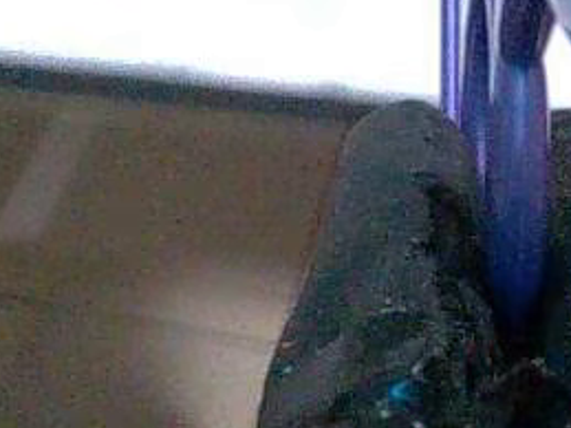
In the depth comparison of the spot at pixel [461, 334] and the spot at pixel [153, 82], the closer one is the spot at pixel [461, 334].
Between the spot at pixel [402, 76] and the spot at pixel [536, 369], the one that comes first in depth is the spot at pixel [536, 369].
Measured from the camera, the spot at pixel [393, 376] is 0.06 m away.
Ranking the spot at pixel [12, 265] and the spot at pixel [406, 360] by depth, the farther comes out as the spot at pixel [12, 265].
